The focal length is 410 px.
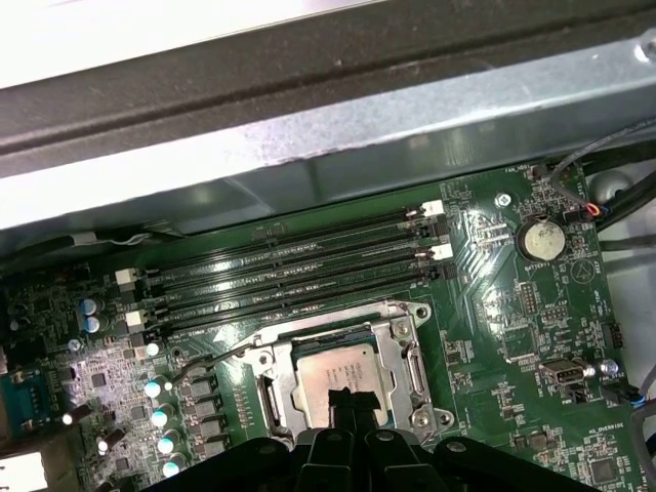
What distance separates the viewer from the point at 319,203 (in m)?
0.191

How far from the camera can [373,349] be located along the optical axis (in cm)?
19.8

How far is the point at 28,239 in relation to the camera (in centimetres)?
14.5

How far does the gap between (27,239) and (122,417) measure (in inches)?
4.26

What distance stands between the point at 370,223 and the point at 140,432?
15.8 centimetres

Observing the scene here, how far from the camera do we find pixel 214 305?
204 millimetres

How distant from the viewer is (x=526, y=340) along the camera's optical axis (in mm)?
204

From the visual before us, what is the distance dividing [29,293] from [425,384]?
0.206 m

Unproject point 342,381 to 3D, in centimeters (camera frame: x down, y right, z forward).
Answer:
(6.3, 0.7, 19.7)

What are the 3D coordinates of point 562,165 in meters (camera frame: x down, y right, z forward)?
(-0.039, 0.106, 0.182)

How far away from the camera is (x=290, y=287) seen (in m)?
0.203

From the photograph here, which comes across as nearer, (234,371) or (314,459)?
(314,459)

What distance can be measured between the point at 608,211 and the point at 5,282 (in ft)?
1.031

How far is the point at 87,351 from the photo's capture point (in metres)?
0.205

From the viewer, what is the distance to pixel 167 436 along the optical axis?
0.199 meters

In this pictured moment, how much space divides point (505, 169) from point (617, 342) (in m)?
0.103

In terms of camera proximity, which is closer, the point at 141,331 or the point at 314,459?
the point at 314,459

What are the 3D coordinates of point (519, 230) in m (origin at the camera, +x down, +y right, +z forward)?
(-0.011, 0.096, 0.203)

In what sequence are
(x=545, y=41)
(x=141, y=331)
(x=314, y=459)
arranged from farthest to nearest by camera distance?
(x=141, y=331), (x=314, y=459), (x=545, y=41)

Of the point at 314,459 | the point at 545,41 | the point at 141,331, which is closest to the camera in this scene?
the point at 545,41

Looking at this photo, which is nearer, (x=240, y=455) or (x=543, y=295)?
(x=240, y=455)

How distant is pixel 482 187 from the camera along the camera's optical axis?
203mm

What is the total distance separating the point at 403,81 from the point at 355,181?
0.102 m
